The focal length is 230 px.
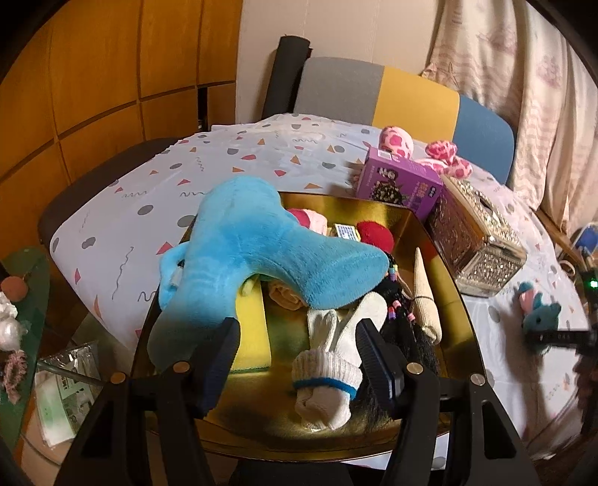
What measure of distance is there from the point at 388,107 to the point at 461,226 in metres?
0.862

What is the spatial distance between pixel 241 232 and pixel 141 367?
0.127 meters

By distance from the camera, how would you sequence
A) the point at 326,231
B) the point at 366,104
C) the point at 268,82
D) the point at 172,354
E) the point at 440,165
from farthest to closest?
the point at 268,82 → the point at 366,104 → the point at 440,165 → the point at 326,231 → the point at 172,354

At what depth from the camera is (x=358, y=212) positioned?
0.992 feet

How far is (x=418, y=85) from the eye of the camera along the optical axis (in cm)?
69.4

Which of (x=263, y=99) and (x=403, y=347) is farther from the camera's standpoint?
(x=263, y=99)

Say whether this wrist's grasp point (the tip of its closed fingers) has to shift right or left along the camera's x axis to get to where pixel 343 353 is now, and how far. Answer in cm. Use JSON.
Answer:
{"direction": "right", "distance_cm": 3.6}

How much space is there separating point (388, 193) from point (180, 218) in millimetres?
314

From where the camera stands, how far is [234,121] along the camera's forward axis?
4.264 feet

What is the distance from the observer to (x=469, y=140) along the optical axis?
0.720m

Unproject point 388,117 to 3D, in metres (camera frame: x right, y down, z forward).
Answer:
(0.403, -0.633, 0.814)

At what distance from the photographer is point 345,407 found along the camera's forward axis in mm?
127

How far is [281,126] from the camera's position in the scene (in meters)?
0.645

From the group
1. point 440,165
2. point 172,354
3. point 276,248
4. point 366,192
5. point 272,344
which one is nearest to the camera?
point 172,354

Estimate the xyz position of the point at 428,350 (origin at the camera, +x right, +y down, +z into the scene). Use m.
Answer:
(0.116, 0.079, 0.168)

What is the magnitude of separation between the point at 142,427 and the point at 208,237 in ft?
0.422

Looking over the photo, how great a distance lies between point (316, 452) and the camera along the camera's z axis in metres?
0.133

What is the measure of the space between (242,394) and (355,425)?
9.7 cm

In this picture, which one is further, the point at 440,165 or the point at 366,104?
the point at 366,104

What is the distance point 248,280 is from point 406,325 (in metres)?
0.141

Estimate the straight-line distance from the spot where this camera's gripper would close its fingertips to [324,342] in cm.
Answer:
5.4

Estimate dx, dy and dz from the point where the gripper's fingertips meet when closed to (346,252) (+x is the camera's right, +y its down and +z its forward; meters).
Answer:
(0.031, -0.040, 0.010)

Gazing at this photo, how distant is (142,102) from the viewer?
0.604m

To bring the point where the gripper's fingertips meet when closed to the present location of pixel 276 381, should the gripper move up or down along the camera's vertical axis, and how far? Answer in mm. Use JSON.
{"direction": "down", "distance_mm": 67}

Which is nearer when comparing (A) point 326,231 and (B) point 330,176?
(A) point 326,231

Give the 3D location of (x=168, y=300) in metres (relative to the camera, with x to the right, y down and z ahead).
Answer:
(-0.097, 0.029, 0.151)

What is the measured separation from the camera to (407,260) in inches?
11.42
